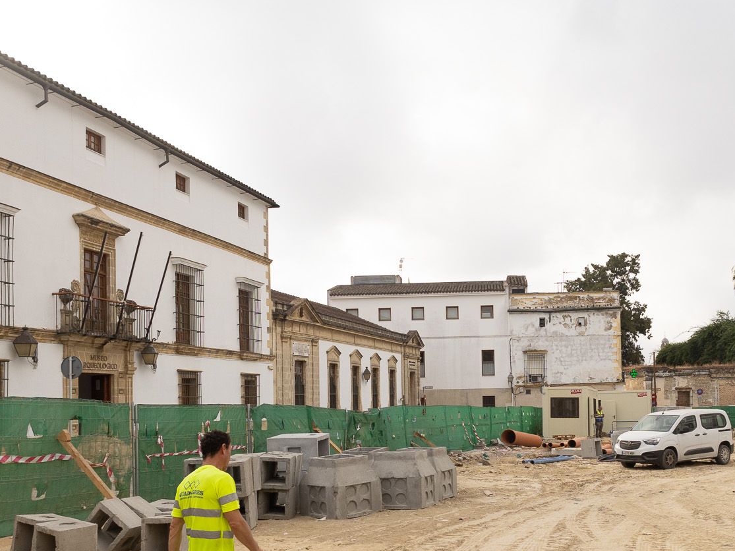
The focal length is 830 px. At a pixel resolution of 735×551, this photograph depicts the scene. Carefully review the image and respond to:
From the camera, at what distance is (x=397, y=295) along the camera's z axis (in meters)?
57.0

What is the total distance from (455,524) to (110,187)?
50.8 ft

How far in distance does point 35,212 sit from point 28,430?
386 inches

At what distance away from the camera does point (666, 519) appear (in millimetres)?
13840

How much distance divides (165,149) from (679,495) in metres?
18.3

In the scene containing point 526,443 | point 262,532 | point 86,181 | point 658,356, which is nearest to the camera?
point 262,532

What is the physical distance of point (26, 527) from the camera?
10773mm

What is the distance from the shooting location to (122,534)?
1105 cm

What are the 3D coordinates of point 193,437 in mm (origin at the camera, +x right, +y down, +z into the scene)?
(-3314, 3202, 16105)

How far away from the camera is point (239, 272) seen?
30.8 meters

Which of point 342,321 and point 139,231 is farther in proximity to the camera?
point 342,321

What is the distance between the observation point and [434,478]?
55.2 feet

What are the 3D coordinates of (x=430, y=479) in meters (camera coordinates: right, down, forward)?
(1.33, 4.24, 16.63)

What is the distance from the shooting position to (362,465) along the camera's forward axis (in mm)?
15188

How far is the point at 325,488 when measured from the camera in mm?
14639

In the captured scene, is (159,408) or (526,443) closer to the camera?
(159,408)

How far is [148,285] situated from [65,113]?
5393 mm

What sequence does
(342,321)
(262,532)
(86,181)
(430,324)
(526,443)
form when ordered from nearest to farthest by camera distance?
(262,532) < (86,181) < (526,443) < (342,321) < (430,324)

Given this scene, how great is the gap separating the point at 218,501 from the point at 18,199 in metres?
17.6

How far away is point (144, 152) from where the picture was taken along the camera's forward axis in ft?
86.3

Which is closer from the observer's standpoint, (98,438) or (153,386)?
(98,438)

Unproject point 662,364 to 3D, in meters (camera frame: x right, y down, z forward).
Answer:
(22.64, 6.90, 61.00)

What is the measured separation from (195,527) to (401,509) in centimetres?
1103
